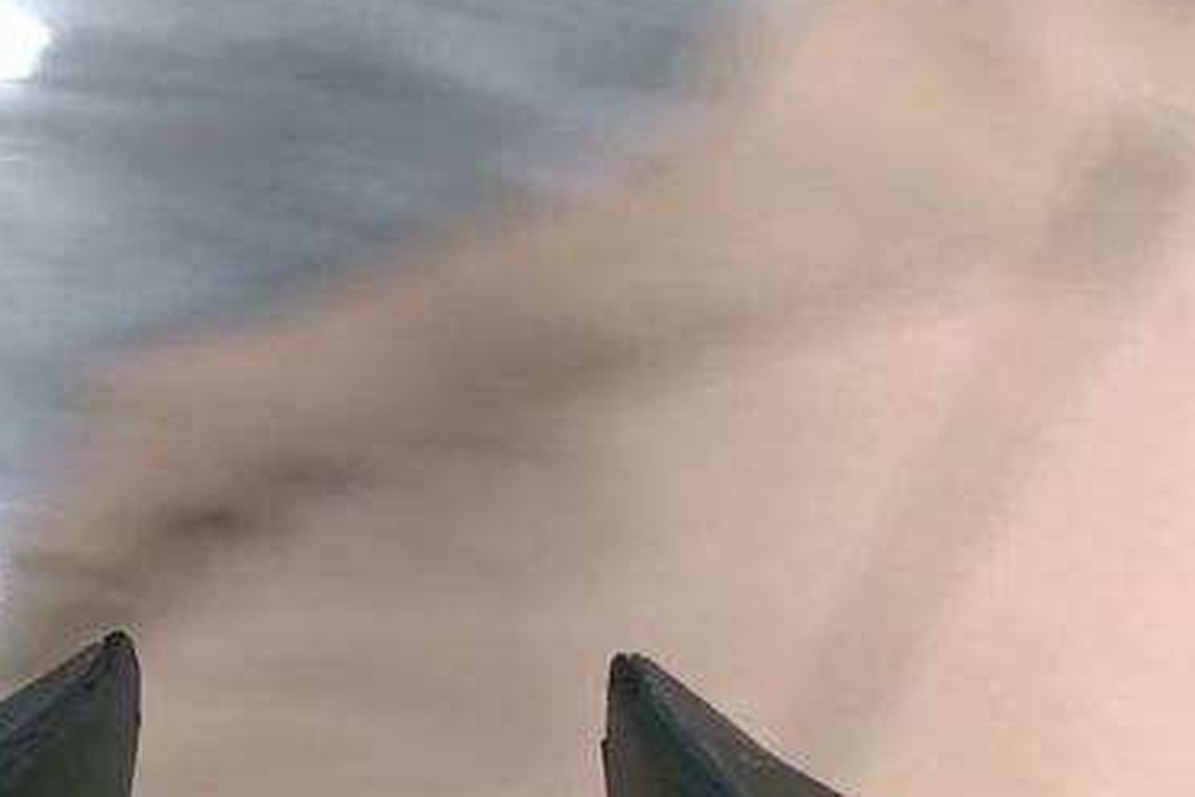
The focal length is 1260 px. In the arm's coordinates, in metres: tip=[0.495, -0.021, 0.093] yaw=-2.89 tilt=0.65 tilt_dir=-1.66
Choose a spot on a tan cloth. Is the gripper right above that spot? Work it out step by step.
Tan cloth: pixel (984, 409)
Spot straight below the gripper: (283, 514)
Error right in the image ≈ 0.136 m
Error up in the image ≈ 0.015 m
Image right, in the arm's axes = (cos(yaw), sin(yaw)) = (cos(-2.89), sin(-2.89)) = (-0.969, -0.249)
Image up, in the arm's axes = (-sin(yaw), cos(yaw)) = (0.249, -0.969)
Move = error right × image right + error up × image up = 0.136 × (-0.969, -0.249) + 0.015 × (0.249, -0.969) = (-0.128, -0.048) m
Goal = tip + move = (0.495, -0.021) + (-0.128, -0.048) = (0.367, -0.069) m
Length of the move = √((-0.128)² + (-0.048)²) = 0.137 m
Lined up (within 0.02 m)? 0.137 ≥ 0.02, so no
